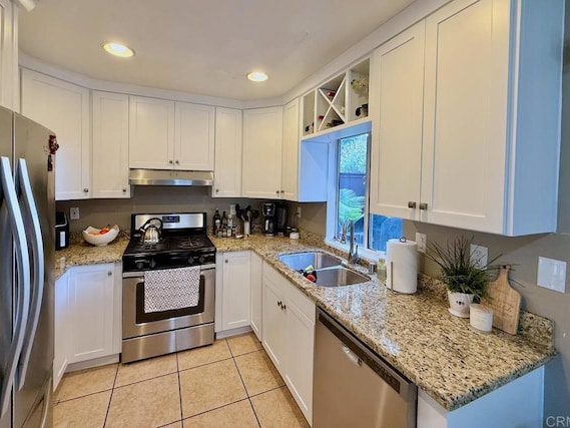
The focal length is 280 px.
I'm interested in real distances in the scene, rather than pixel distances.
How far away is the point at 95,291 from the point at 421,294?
91.5 inches

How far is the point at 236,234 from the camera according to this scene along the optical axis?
316 centimetres

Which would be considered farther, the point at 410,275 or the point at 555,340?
the point at 410,275

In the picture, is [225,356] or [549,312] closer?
[549,312]

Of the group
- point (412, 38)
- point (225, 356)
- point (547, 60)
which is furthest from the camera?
point (225, 356)

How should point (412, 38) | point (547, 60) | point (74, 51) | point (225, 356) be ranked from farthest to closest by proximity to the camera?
point (225, 356)
point (74, 51)
point (412, 38)
point (547, 60)

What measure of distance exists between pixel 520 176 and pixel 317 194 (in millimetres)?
1680

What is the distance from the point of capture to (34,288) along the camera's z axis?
0.89 meters

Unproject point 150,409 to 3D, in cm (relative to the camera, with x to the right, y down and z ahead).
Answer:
(-91, 131, 184)

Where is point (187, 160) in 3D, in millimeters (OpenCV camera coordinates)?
(-985, -536, 2765)

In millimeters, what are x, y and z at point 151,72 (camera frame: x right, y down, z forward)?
(-1082, -1143, 2208)

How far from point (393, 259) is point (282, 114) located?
1858mm

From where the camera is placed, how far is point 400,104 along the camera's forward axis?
4.84 feet

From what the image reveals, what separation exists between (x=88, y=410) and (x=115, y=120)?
226 centimetres

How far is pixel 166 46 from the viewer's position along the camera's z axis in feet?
5.87

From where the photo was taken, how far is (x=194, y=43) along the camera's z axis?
1.75m

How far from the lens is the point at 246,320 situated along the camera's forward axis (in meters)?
2.76

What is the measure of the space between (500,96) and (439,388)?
3.39 ft

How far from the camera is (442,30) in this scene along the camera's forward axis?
1.26m

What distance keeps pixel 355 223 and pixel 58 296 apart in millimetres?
2284

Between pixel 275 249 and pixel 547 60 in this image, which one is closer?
pixel 547 60

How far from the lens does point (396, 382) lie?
1.04 m

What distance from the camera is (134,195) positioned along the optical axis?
284 centimetres
